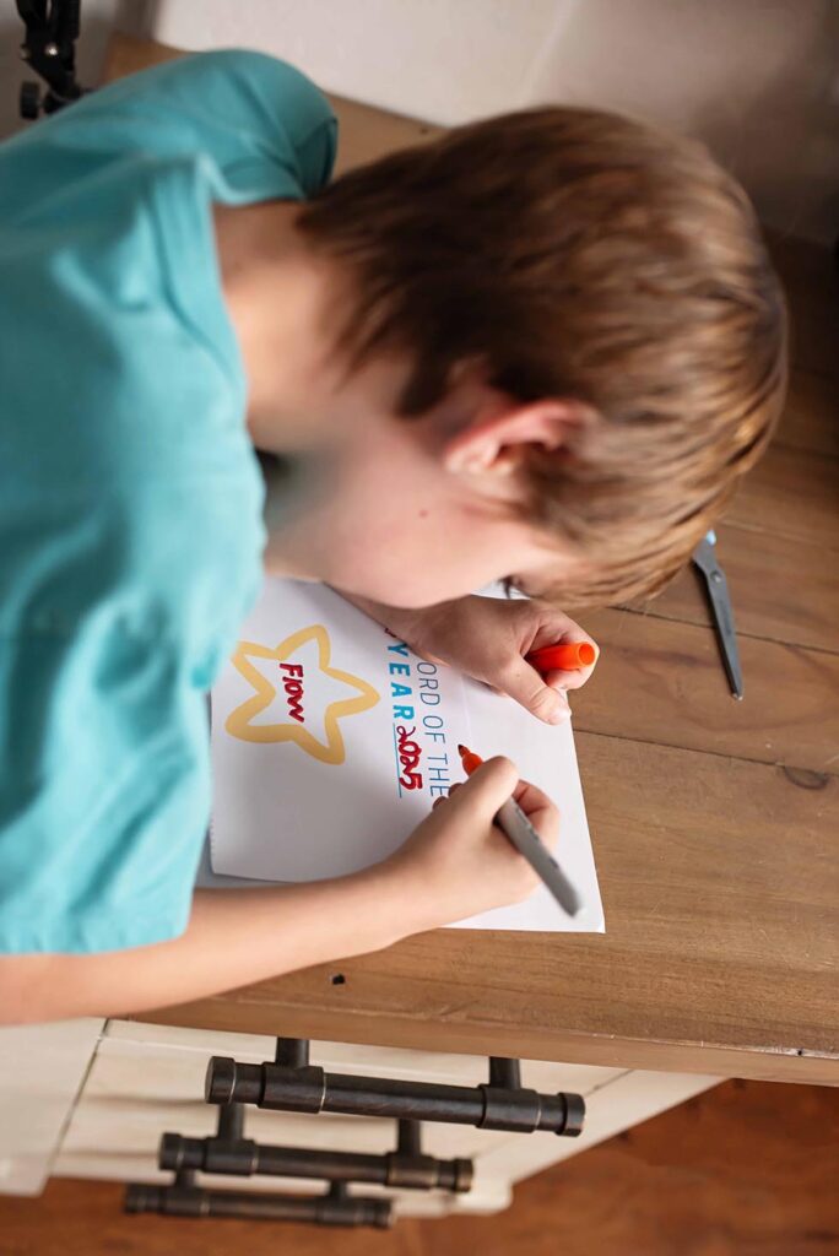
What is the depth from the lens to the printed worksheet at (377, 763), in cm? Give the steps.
Edges: (211, 756), (577, 756)
True size across the view ≈ 21.7 cm
Size in pixels = 577 - 211 = 366 px
Focal length ≈ 1180 px
Distance from the camera = focal length * true size / size in pixels = 1180 * 21.7 / 366 = 70.0 cm
